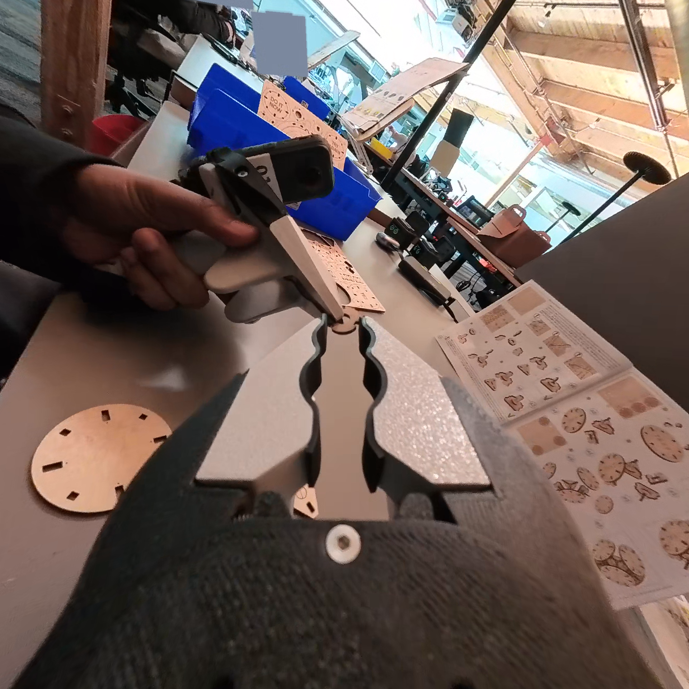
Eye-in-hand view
### how far away is the spot at <112, 106> from the camera in this shot
(in mm) Return JSON.
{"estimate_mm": 1778}

### how far away is the spot at <665, 171> from the camera in this shot
(in mm) Return JSON.
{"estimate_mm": 2332}

### how far away is the spot at <177, 182> from the camera in this shot
(in mm) Return JSON.
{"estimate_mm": 226}

### how far away is the spot at <95, 63> from the camera in this shot
(in mm) Return JSON.
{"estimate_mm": 1234}

### how far away is the spot at <306, 412> from the camera in this shot
(in mm) Return JSON.
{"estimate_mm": 80}

### how far away is the spot at <546, 465> from the camera in this shot
(in mm) Return JSON.
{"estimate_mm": 333}

### Give me the range from the camera to the spot at <167, 425>. (in mm) Return JSON.
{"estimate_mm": 165}

